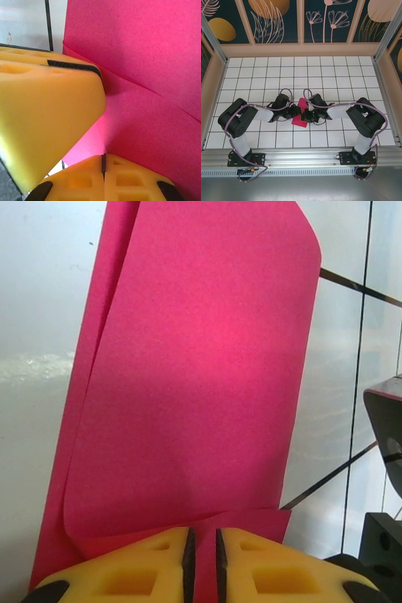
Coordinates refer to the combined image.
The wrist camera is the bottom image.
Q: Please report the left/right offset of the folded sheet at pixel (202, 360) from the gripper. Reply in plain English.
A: The lateral move that lines the hand up with the folded sheet at pixel (202, 360) is 0.001 m to the left.
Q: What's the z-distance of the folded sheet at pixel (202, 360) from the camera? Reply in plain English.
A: In this image, the depth of the folded sheet at pixel (202, 360) is roughly 0.098 m.
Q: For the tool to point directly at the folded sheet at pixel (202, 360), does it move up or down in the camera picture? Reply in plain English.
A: Pointing the TCP at the folded sheet at pixel (202, 360) means moving it in the image up.
